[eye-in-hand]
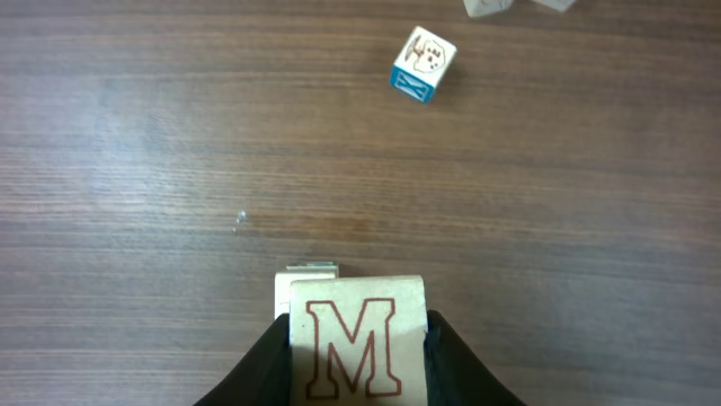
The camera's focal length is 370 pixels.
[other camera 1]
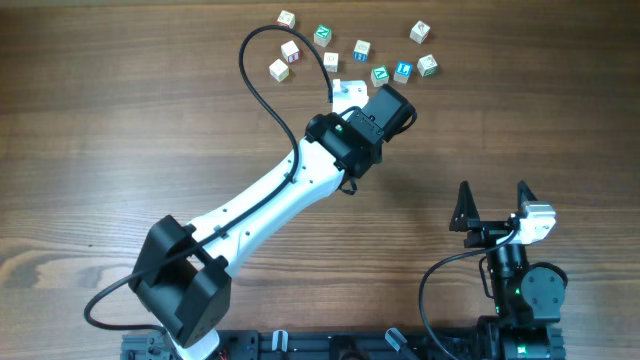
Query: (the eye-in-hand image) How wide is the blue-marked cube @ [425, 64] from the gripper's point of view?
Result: About 3.0 centimeters across.
